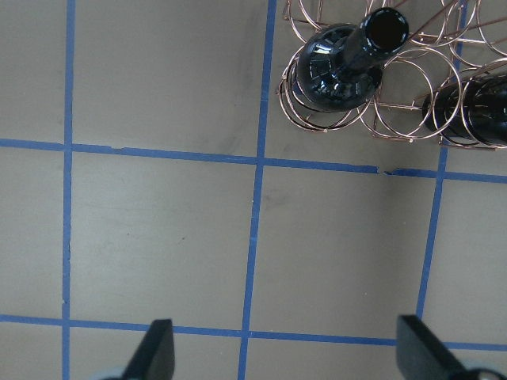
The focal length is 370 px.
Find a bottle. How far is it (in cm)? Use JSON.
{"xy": [342, 59], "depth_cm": 26.0}
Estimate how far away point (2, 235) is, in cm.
47.9
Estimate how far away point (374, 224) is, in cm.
48.6
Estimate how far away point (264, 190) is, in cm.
47.7
